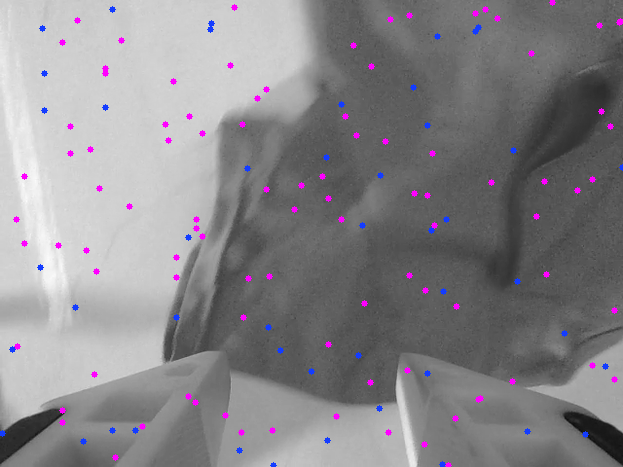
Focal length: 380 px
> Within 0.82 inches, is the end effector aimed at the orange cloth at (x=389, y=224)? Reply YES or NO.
NO.
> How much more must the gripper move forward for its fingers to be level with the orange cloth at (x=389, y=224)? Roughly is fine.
Around 5 inches.
